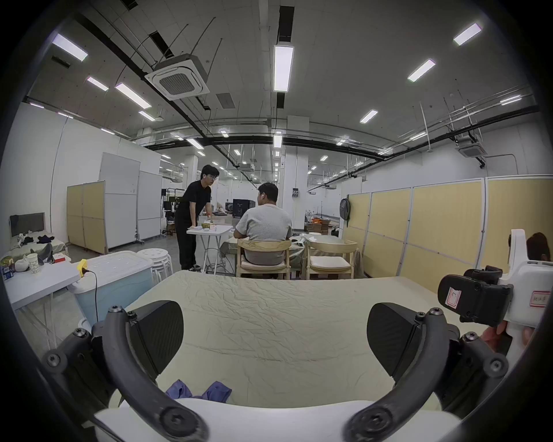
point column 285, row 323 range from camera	69.1 cm
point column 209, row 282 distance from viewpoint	103.1 cm
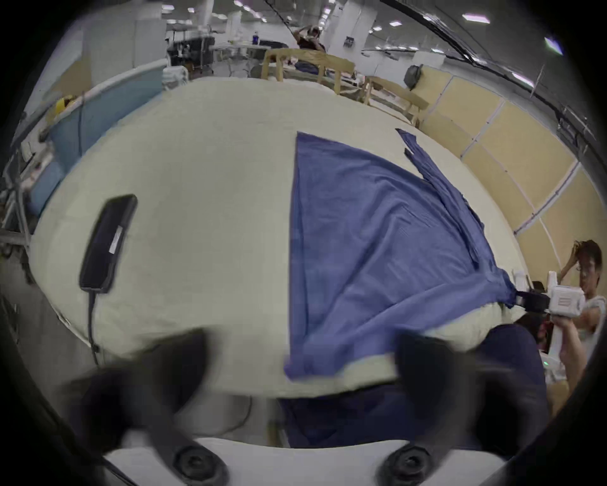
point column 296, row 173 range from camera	27.8 cm
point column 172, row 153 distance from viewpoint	24.4 cm
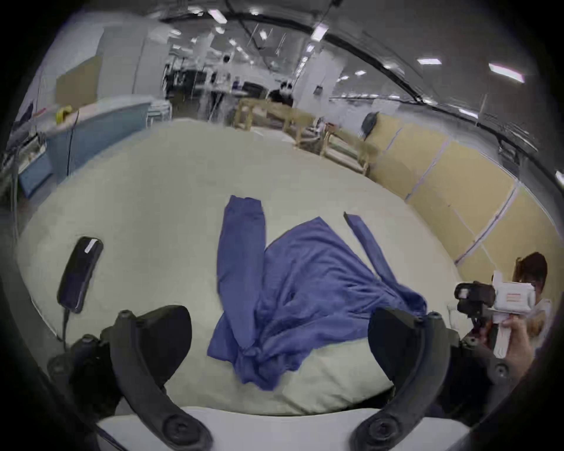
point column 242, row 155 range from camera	71.5 cm
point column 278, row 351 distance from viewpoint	20.2 cm
